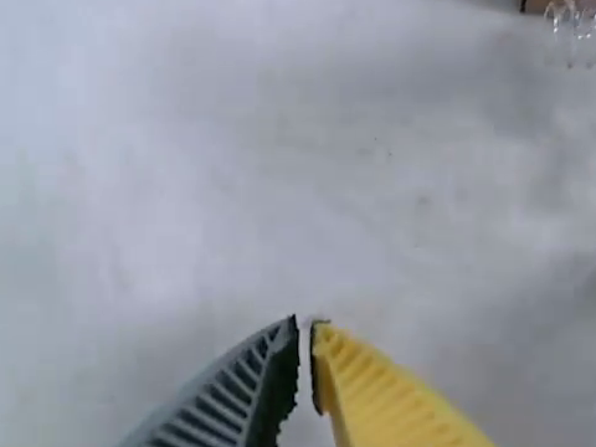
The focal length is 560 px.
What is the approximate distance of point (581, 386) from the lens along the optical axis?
15.5 centimetres

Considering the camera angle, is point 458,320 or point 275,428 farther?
point 458,320

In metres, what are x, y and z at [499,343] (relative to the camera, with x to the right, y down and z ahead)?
(0.058, 0.035, 0.161)

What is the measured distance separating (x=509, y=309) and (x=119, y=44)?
159 mm

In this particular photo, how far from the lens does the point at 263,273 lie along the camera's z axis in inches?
6.91

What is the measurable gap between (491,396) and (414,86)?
0.323 feet

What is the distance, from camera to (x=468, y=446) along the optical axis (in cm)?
9.3

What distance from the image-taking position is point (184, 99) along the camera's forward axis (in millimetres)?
193

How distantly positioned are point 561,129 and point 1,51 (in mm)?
196

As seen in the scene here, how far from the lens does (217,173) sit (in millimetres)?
185

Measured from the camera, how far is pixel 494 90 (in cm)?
17.8

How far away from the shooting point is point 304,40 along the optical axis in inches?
7.55

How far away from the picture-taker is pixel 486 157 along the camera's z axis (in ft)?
0.569

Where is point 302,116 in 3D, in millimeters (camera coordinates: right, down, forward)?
(1, -35, 185)

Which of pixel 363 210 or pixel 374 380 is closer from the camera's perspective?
pixel 374 380

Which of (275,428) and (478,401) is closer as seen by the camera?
(275,428)

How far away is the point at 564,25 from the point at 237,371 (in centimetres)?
15.1

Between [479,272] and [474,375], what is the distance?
0.098 feet

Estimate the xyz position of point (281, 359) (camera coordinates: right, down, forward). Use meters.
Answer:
(-0.003, 0.028, 0.118)

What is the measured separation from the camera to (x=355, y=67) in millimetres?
187
